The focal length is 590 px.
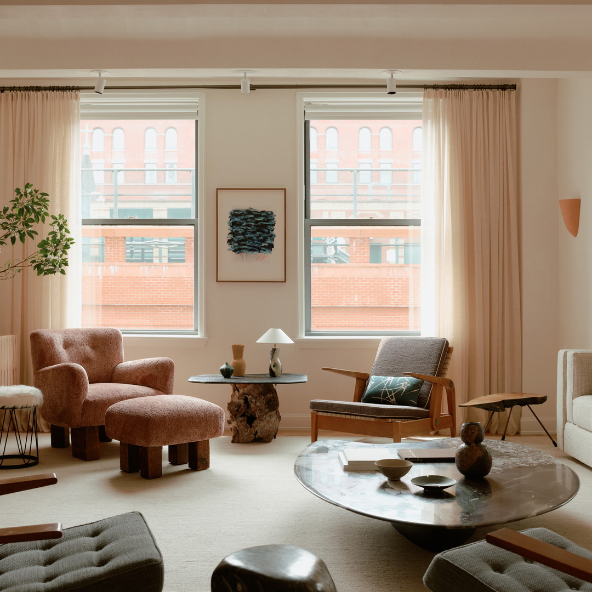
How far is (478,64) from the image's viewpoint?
4.09 meters

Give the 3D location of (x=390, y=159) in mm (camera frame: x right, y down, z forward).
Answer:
(852, -1232, 5281)

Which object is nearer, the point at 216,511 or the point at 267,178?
the point at 216,511

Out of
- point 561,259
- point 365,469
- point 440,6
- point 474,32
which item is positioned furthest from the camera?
point 561,259

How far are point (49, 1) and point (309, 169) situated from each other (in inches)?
100

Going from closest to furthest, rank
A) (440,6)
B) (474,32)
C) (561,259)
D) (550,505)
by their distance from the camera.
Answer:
(550,505)
(440,6)
(474,32)
(561,259)

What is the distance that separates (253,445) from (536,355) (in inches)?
97.7

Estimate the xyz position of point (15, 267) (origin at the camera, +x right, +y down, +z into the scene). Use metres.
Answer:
(-2.40, -0.24, 5.02)

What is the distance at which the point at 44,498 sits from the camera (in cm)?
323

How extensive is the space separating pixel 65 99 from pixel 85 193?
810 millimetres

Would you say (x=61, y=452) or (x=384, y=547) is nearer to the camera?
(x=384, y=547)

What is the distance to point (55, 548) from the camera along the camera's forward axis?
1.79m

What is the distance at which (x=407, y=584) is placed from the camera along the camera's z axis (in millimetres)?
2207

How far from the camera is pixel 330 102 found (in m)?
5.22

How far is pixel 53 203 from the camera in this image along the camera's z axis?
16.7 ft

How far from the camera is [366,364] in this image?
16.8 feet

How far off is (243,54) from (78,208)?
2085 millimetres

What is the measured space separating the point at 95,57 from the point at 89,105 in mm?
1229

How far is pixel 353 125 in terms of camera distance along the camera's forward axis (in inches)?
208

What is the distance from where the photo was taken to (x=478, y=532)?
8.67 feet

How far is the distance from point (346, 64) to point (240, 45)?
0.74 meters

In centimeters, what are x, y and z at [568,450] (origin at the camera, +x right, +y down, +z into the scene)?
(186, 105, 400)

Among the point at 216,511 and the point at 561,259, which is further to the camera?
the point at 561,259
